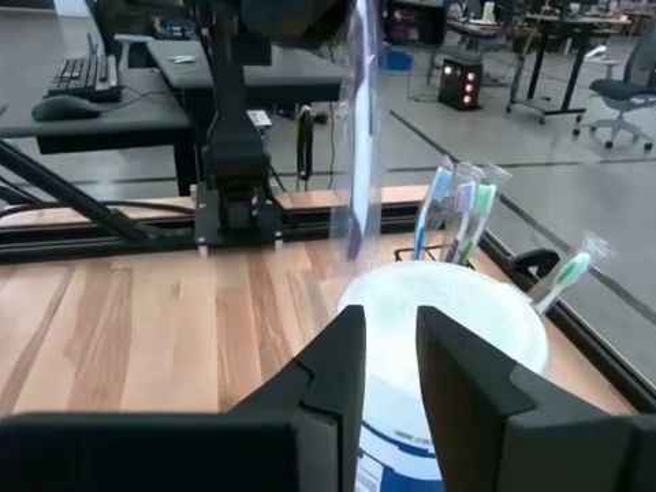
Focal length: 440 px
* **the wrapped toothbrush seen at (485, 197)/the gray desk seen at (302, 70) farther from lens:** The gray desk
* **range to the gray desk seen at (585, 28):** 431.2 cm
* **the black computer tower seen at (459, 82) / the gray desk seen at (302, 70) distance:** 435.4 cm
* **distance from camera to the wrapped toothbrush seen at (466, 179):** 41.9 cm
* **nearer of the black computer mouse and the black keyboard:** The black computer mouse
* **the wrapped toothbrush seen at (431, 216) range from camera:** 46.1 cm
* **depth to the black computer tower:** 494.4 cm
